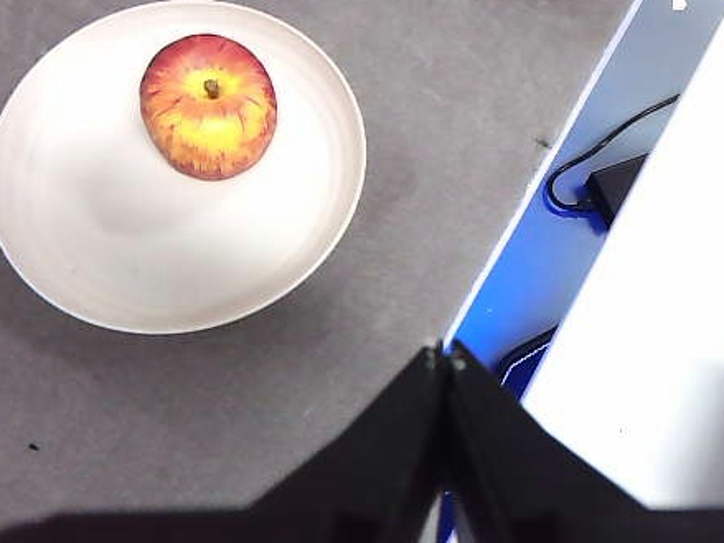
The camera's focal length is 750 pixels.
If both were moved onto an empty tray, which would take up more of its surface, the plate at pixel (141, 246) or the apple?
The plate.
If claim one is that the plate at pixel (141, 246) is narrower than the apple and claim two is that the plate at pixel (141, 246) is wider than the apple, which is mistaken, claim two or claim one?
Claim one.
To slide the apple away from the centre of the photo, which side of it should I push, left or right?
Right.
